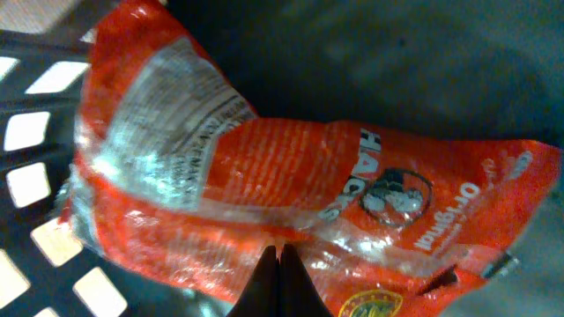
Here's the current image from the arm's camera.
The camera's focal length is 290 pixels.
How far sideways must you move the gripper to be aligned with the red pack?
Answer:
18 millimeters to the left
The red pack: does the gripper go up or down in its camera picture to point straight at it?
Answer:
up
